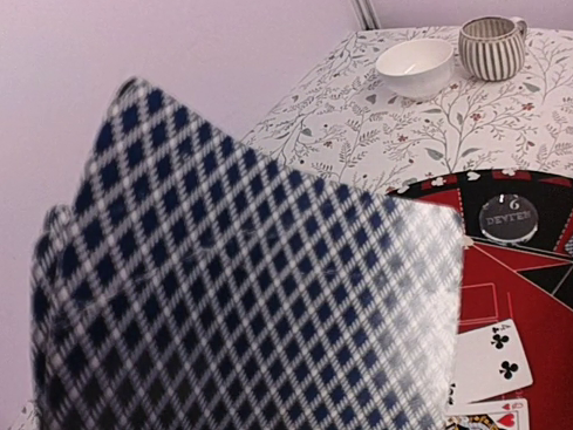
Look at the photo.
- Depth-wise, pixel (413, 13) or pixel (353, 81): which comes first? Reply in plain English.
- Pixel (353, 81), I think.
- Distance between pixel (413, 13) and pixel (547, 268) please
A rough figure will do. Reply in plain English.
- About 0.70 metres, straight-line.
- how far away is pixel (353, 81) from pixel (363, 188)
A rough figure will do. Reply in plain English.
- Around 0.29 metres, point to point.
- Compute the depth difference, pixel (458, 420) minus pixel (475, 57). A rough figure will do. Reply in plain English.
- Estimated -0.25 metres.
